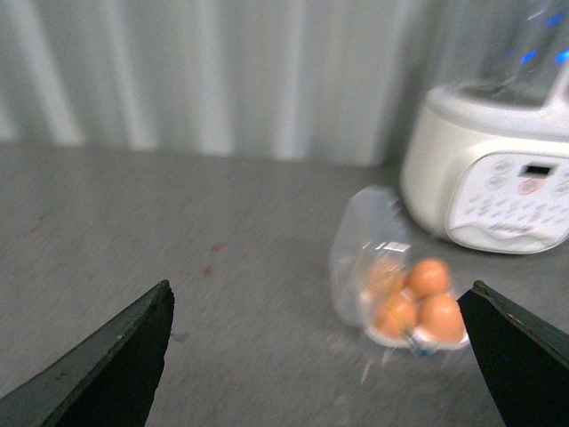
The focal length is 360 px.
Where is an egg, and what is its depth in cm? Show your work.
Location: (429, 276)
Edge pixels: (407, 282), (448, 272)
Size in pixels = sqrt((448 - 407)**2 + (282 - 272)**2) = 42 px
Real size ~ 4.2 cm
Distance = focal length * real size / size in pixels = 360 * 4.2 / 42 = 36.0 cm
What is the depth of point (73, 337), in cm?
33.0
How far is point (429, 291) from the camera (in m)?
0.341
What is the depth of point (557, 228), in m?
0.424
